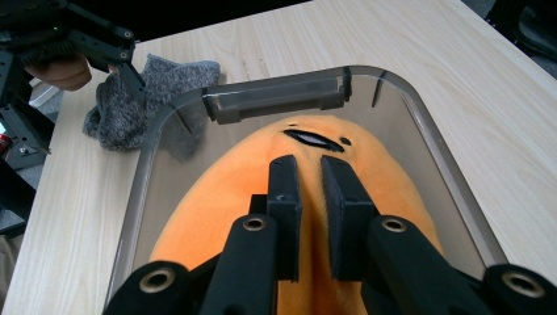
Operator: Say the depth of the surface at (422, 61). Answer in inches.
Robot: Roughly 14.4in.
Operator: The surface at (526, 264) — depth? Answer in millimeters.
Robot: Roughly 225mm.
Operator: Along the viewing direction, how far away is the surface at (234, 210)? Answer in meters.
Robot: Roughly 0.094m.
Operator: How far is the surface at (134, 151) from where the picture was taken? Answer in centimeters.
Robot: Roughly 33.5cm.
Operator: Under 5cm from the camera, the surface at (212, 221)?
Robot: No.
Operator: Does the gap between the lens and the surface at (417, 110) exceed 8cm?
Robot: Yes.
